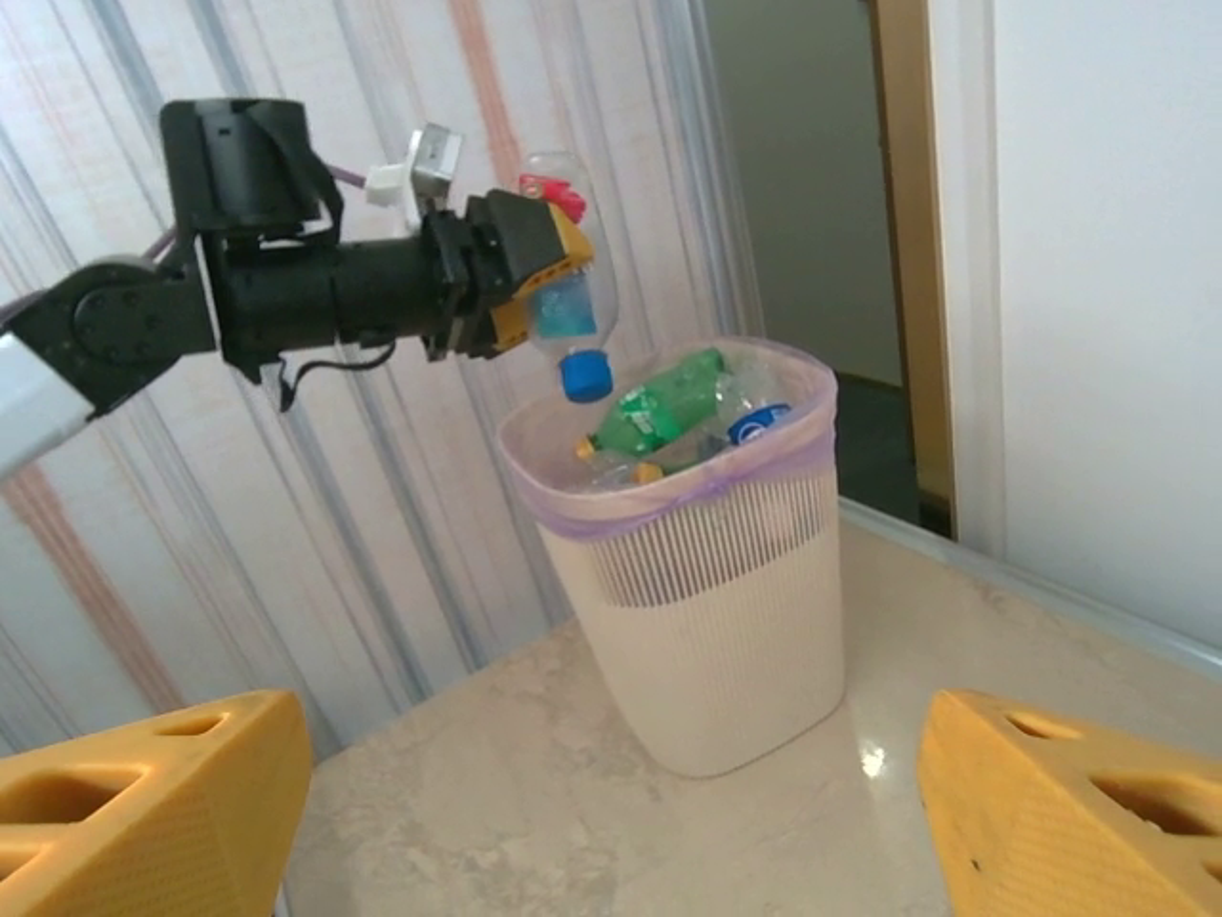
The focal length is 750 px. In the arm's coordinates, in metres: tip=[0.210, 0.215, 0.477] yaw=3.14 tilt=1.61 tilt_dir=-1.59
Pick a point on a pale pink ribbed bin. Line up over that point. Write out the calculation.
Pale pink ribbed bin: pixel (697, 574)
Going straight down, the gripper lands: below the picture
Offset right in the picture ≈ 0.006 m
Offset up in the picture ≈ 0.382 m
Picture right, in the arm's axes = (cos(yaw), sin(yaw)) = (cos(3.14), sin(3.14)) = (-1.000, 0.002)
Picture up, in the arm's axes = (-sin(yaw), cos(yaw)) = (-0.002, -1.000)
Move = offset right × picture right + offset up × picture up = 0.006 × (-1.000, 0.002) + 0.382 × (-0.002, -1.000) = (-0.007, -0.382) m
New position = tip + move = (0.210, 0.215) + (-0.007, -0.382) = (0.203, -0.167) m
Distance to move = √((-0.007)² + (-0.382)²) = 0.382 m
Lined up to begin with (within 0.02 m)? 0.382 ≥ 0.02, so no
